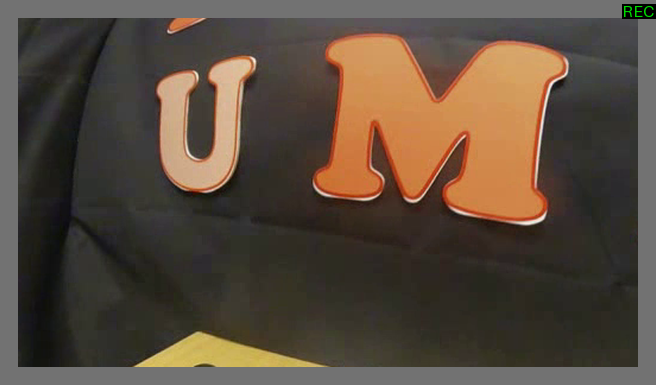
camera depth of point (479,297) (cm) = 53
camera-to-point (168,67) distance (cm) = 78
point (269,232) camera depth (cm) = 69
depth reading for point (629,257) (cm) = 41
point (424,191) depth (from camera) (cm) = 55
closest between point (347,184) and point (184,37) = point (347,184)
